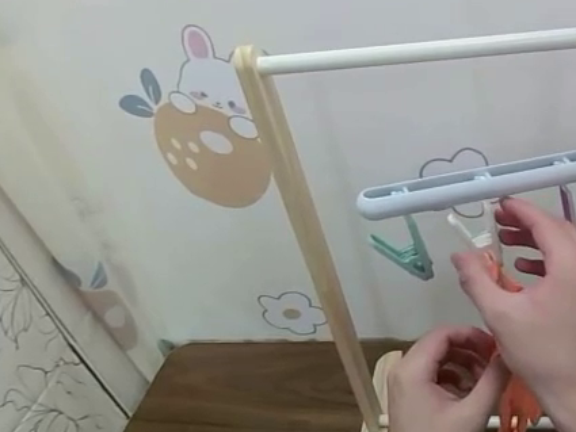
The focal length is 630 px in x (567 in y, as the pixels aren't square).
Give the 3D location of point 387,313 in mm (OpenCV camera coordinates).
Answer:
(121, 132, 757)

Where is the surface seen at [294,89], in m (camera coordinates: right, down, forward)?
(0.010, -0.134, 0.625)

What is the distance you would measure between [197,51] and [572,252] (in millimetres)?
382

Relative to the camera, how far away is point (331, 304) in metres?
0.54

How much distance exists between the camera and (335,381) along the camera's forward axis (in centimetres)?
76.3

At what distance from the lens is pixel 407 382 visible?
414 millimetres

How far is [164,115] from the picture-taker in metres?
0.66

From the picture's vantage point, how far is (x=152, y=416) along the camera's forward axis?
2.570ft

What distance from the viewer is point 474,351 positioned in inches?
17.24

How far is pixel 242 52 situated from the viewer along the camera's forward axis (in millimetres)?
421

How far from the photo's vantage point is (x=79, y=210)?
2.408 feet

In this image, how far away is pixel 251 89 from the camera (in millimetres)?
428

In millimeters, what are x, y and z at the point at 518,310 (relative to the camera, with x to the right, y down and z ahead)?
(130, 59, 339)
